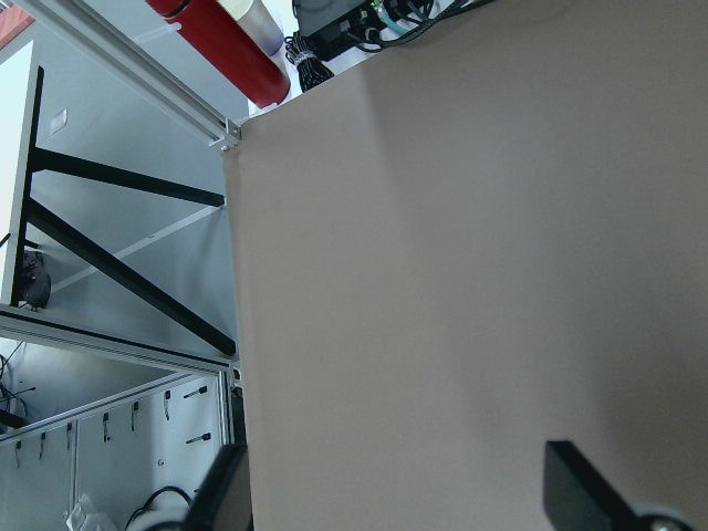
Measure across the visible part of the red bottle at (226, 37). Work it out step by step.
Real size ≈ 5.8 cm
Edge pixels: (207, 58), (238, 25)
Apparent size = √((238 - 207)² + (58 - 25)²) = 45 px
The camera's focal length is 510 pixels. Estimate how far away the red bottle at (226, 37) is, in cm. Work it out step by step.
Distance = focal length · real size / apparent size = 510 · 5.8 / 45 = 65.7 cm
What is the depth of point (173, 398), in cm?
161.4
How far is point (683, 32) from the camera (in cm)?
45.3
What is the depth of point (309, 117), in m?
0.625
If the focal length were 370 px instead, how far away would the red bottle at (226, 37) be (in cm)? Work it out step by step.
Distance = focal length · real size / apparent size = 370 · 5.8 / 45 = 47.7 cm
